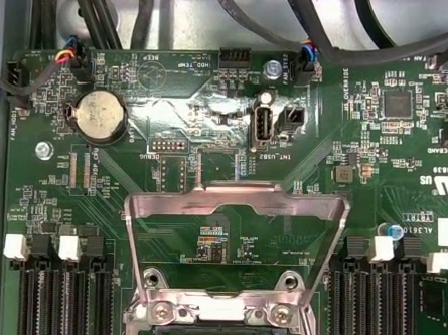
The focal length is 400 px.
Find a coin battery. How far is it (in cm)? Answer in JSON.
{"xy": [97, 114], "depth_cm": 16.1}
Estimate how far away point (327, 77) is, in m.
0.165
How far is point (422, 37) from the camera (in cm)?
17.9
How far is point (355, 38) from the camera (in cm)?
17.9
